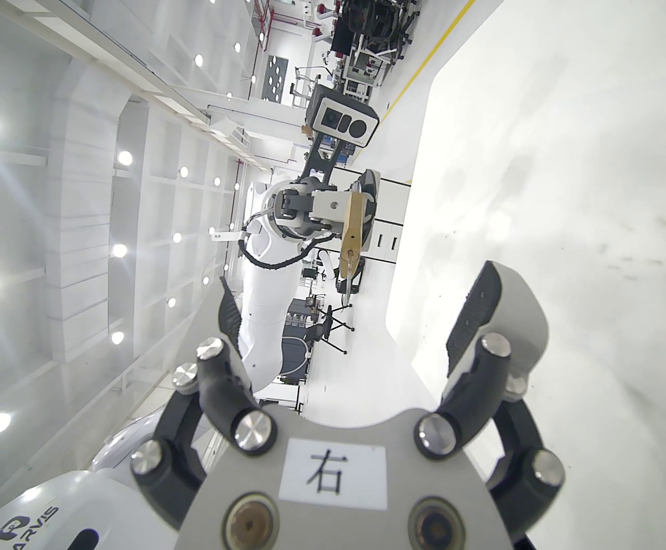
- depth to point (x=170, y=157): 13.0 feet
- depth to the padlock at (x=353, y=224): 0.5 feet
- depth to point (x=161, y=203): 12.9 feet
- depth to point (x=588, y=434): 0.5 feet
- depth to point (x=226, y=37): 14.4 feet
